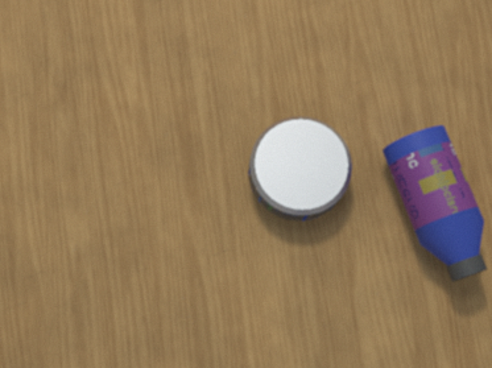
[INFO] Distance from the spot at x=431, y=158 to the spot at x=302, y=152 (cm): 10.4
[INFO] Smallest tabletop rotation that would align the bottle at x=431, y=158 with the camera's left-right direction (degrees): 70
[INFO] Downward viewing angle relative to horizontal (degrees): 77
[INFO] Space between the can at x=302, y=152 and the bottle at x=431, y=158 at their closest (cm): 2.8
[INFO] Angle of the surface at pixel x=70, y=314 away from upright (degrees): 90
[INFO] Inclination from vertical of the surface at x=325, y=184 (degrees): 90
